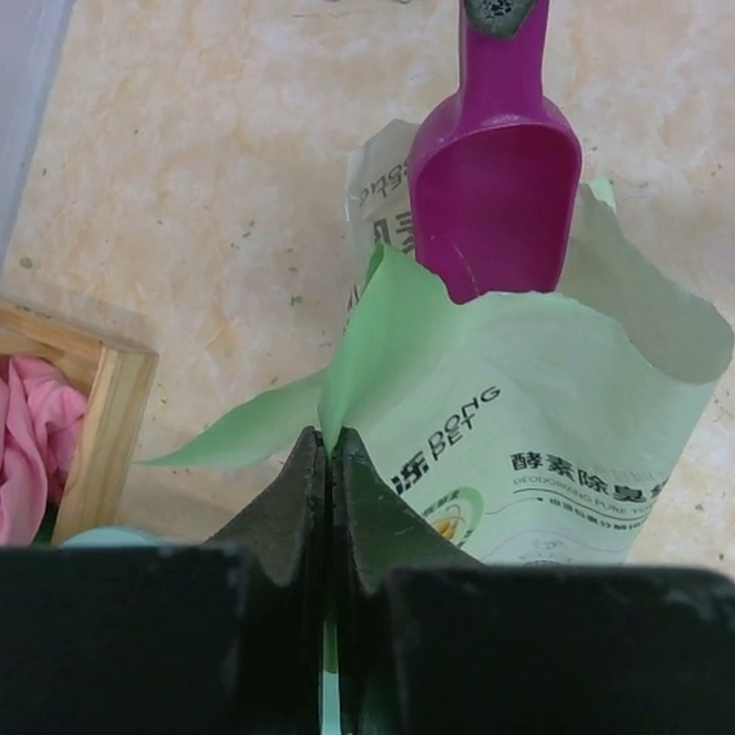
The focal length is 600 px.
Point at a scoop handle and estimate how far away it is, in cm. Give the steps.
Position in the image: (499, 77)
Opposite edges: (460, 59), (541, 61)
Size in the image = √((541 - 460)² + (61 - 59)²) = 81 px
Real size ≈ 2.2 cm
Distance = focal length × real size / size in the image = 600 × 2.2 / 81 = 16.3 cm
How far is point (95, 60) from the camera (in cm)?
54.7
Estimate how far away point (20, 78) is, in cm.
56.5
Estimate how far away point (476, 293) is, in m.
0.249
